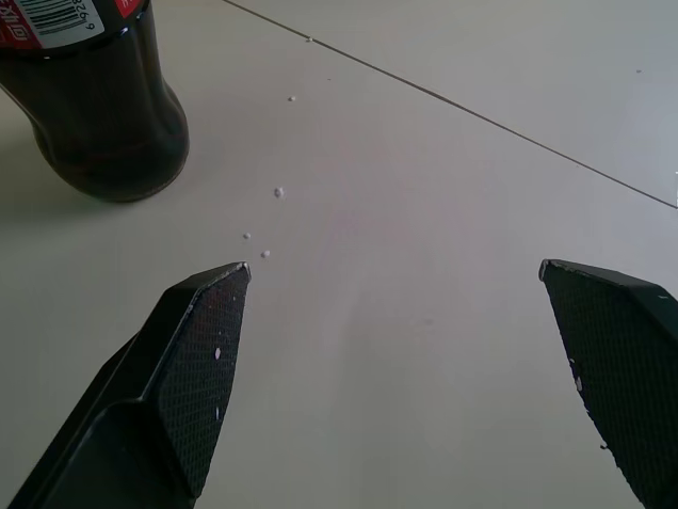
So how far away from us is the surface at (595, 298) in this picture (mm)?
80 millimeters from the camera.
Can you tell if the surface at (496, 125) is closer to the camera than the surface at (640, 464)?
no
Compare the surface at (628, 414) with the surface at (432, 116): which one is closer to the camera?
The surface at (628, 414) is closer to the camera.
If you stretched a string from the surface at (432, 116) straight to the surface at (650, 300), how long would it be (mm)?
It's about 187 millimeters.
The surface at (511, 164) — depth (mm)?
I'd say 230 millimeters.
